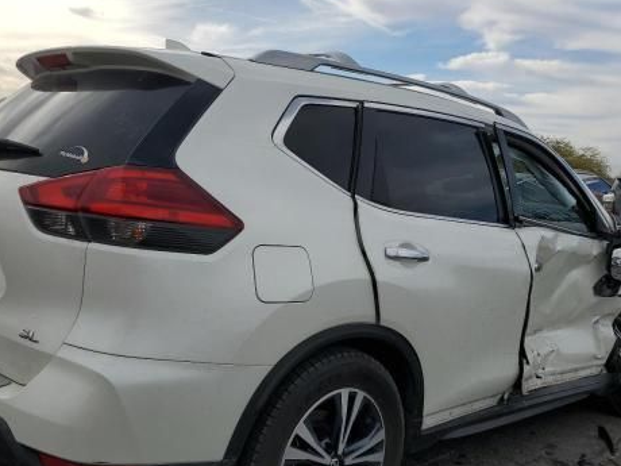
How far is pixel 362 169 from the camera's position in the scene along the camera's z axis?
2.73 metres

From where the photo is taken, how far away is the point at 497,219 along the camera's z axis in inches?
130

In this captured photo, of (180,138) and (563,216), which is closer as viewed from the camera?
(180,138)

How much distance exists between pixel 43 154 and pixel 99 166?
29 centimetres

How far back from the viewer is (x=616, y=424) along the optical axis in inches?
175

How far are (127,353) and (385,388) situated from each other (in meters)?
1.04

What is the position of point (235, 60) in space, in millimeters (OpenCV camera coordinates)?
(-265, -610, 2603)

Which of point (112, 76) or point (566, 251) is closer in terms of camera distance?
point (112, 76)

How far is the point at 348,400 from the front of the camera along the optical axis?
8.49 ft

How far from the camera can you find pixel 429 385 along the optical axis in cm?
292

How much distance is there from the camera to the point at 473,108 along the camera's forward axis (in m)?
3.44

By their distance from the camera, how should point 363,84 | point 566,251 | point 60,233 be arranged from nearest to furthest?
point 60,233
point 363,84
point 566,251

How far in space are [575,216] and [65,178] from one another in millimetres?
2805

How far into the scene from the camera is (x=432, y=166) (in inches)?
121

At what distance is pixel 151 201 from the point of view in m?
2.13

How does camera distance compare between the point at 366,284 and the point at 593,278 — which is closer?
the point at 366,284

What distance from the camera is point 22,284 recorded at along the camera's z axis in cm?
226

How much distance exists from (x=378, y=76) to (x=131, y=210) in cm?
140

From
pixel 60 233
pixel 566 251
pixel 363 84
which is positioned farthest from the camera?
pixel 566 251

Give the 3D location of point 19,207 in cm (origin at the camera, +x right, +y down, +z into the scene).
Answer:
(-91, -8, 227)

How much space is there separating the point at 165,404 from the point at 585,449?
281 cm

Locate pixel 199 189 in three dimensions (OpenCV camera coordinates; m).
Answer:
(-0.34, -0.13, 2.21)

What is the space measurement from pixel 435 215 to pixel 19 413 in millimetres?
1718
